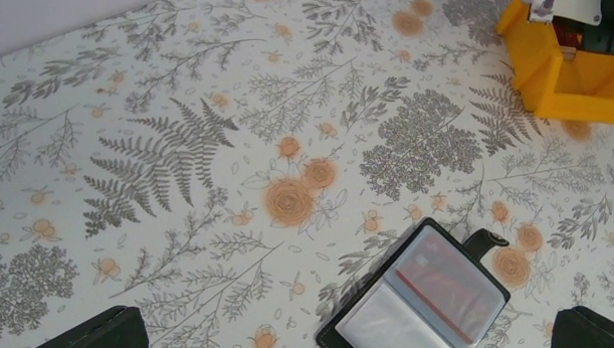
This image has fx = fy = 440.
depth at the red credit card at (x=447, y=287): 36.7 cm
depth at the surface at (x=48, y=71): 41.2 cm
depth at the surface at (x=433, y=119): 46.3 cm
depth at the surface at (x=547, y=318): 38.3 cm
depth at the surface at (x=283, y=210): 39.0 cm
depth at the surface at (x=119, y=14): 45.4 cm
